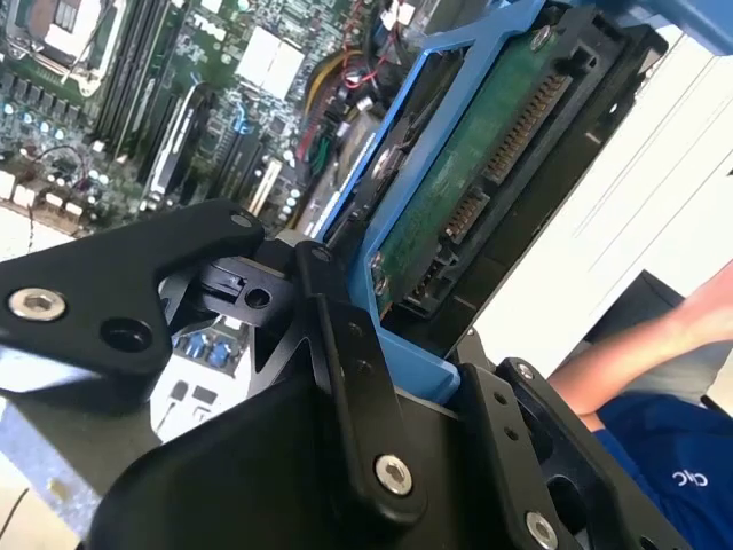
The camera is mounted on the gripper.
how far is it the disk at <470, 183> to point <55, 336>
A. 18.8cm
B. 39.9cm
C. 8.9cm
C.

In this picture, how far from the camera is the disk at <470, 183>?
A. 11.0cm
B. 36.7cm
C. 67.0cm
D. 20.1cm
A.

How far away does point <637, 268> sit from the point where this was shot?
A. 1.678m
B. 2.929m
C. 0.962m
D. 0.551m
D.

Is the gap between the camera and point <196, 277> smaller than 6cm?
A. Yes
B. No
B.

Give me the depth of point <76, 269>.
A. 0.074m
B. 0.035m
A.

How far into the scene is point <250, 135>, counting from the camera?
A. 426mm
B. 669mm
A.

